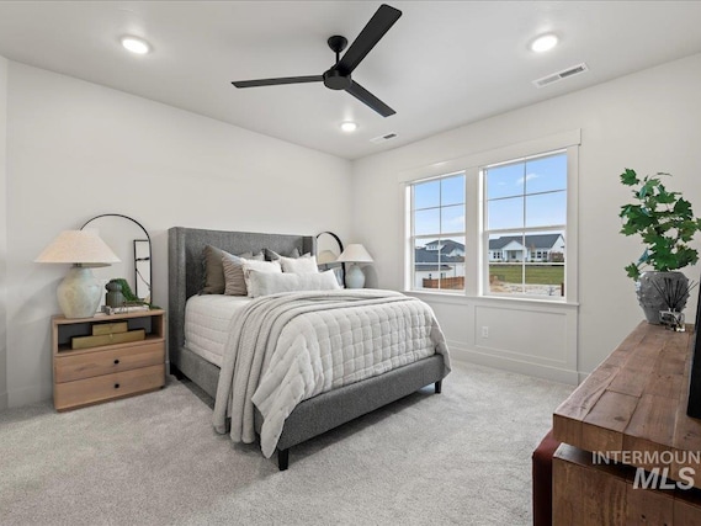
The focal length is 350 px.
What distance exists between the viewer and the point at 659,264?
1.72 m

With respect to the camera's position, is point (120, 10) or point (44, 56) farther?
point (44, 56)

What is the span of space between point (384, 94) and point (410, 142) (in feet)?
4.36

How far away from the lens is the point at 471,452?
2044 millimetres

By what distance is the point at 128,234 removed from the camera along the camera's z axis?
3193mm

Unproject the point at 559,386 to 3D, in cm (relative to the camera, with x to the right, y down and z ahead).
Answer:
(187, 110, 311)

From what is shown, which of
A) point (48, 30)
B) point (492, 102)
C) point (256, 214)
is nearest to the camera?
point (48, 30)

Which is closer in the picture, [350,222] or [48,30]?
[48,30]

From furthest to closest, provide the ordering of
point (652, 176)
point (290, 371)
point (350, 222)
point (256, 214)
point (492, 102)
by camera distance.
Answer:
point (350, 222), point (256, 214), point (492, 102), point (652, 176), point (290, 371)

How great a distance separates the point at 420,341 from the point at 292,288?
1.19 metres

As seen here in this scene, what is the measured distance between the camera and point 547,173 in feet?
11.2

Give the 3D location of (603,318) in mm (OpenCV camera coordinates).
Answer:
(2180, 479, 2997)

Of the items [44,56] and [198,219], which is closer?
[44,56]

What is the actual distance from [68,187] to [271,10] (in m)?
2.23

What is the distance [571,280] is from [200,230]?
3590 millimetres

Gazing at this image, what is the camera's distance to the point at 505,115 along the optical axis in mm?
3598

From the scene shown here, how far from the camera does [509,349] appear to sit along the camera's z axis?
3.56m

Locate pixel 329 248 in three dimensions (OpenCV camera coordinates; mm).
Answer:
(-301, -210, 4949)

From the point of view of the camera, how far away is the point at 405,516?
1543 millimetres

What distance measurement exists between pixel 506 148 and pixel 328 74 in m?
2.17

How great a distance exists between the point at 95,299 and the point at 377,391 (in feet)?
7.42

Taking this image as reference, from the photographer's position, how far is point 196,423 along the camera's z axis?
7.85ft

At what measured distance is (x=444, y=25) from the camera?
2.27 meters
